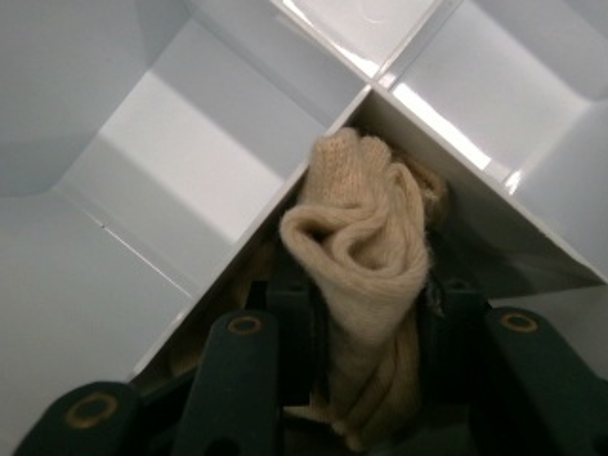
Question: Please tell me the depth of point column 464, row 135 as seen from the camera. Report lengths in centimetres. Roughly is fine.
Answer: 13cm

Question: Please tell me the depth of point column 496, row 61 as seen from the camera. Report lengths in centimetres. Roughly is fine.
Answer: 13cm

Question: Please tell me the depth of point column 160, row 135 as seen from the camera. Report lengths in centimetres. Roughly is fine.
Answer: 13cm

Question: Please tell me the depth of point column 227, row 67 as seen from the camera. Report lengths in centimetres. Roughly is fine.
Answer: 13cm

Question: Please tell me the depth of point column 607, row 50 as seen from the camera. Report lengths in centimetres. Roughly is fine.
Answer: 12cm

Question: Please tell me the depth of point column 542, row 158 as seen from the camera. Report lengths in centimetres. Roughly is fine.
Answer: 13cm

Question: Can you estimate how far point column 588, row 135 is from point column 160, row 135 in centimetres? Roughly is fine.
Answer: 13cm

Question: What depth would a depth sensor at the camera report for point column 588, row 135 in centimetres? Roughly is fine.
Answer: 12cm

